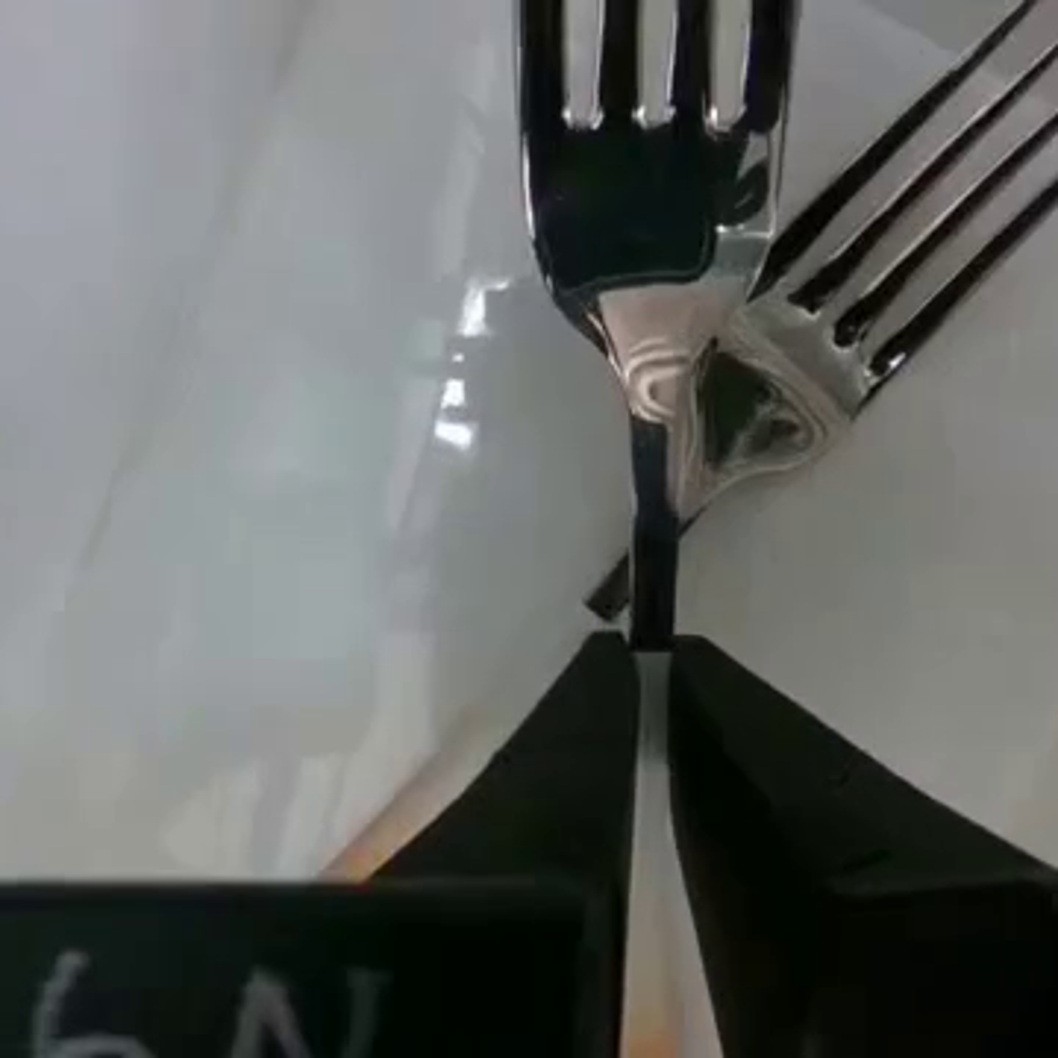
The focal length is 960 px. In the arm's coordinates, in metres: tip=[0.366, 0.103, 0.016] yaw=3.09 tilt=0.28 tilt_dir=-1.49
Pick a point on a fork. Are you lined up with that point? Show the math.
Fork: at (794, 371)
Going straight down, the gripper lands at: (662, 650)
Gap right in the picture ≈ 0.014 m
Gap up in the picture ≈ 0.036 m
Picture right, in the arm's axes = (cos(yaw), sin(yaw)) = (cos(3.09), sin(3.09)) = (-0.999, 0.052)
Picture up, in the arm's axes = (-sin(yaw), cos(yaw)) = (-0.052, -0.999)
Move = gap right * picture right + gap up * picture up = 0.014 * (-0.999, 0.052) + 0.036 * (-0.052, -0.999) = (-0.016, -0.035) m
Target = tip + move = (0.366, 0.103) + (-0.016, -0.035) = (0.350, 0.068) m
Length of the move = sqrt((-0.016)^2 + (-0.035)^2) = 0.038 m
Lined up (within 0.02 m)? 0.038 >= 0.02, so no
